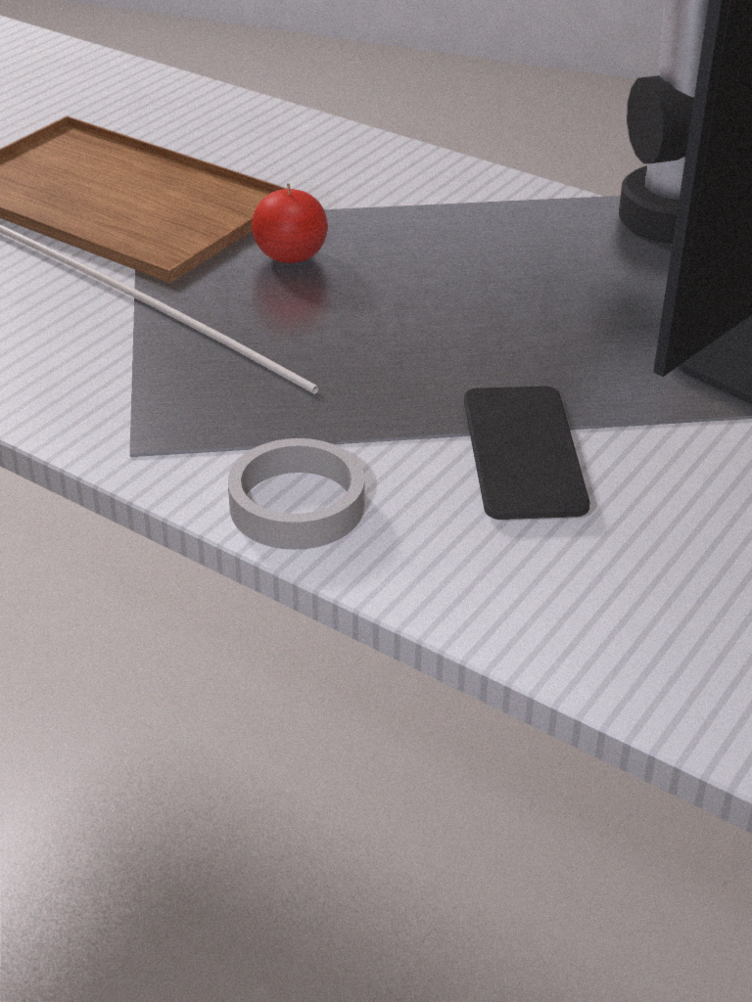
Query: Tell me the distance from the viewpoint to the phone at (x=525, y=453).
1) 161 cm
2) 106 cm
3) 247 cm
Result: 2) 106 cm
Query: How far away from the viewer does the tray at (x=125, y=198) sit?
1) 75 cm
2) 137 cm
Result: 2) 137 cm
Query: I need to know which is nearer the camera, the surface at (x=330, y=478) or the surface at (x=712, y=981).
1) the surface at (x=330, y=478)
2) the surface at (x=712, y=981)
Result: 1) the surface at (x=330, y=478)
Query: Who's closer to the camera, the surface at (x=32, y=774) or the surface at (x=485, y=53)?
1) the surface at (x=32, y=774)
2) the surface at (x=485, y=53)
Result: 1) the surface at (x=32, y=774)
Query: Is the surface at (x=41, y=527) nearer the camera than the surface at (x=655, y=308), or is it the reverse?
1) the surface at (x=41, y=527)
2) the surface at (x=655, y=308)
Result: 2) the surface at (x=655, y=308)
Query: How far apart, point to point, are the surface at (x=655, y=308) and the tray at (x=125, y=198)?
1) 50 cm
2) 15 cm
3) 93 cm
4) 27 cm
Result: 1) 50 cm
